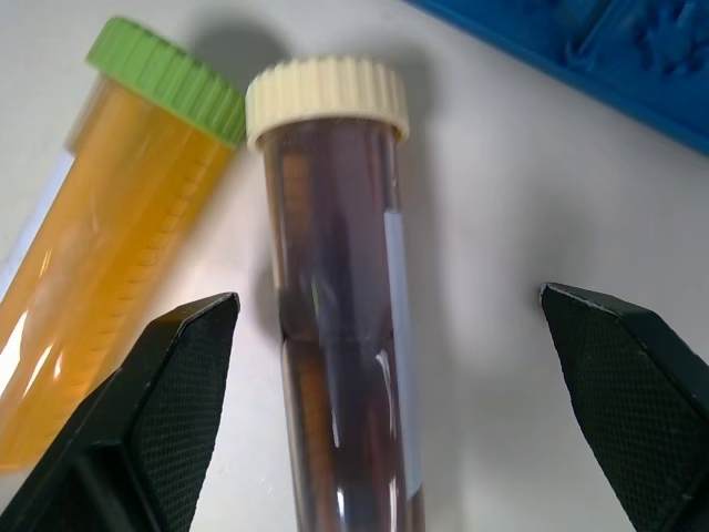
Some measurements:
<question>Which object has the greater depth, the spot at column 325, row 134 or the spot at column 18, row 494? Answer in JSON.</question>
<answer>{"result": "spot at column 325, row 134"}</answer>
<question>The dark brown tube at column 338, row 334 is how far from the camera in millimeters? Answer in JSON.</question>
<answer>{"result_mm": 88}</answer>
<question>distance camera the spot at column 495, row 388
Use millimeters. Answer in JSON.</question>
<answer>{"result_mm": 106}</answer>
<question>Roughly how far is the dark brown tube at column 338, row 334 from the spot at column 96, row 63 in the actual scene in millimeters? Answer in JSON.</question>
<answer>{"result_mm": 76}</answer>
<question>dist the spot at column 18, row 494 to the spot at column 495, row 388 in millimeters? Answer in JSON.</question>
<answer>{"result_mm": 93}</answer>
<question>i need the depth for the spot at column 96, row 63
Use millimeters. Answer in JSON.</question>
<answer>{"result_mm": 92}</answer>
